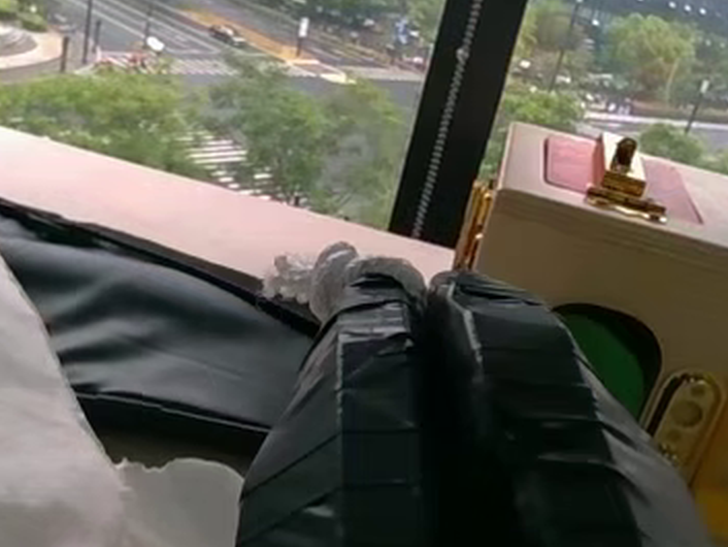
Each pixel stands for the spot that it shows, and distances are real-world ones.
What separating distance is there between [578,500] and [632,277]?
0.760 ft

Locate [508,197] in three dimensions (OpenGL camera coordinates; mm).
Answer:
(49, 26, -278)

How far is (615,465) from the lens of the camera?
2.48 inches

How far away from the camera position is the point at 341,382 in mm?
70

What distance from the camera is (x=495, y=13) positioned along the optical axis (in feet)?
2.205

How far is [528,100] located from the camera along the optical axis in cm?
76.2

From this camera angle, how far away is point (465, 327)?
7.7 cm

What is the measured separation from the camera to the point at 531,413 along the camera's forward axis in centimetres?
6.6

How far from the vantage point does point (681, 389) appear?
0.287 m

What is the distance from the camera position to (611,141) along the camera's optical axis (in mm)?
336

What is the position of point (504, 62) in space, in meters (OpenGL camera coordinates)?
(0.118, 0.178, -0.683)

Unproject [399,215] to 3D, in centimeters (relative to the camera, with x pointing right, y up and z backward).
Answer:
(3.2, 5.4, -75.8)

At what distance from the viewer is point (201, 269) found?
0.373 meters

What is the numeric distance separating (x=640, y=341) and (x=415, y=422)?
236mm
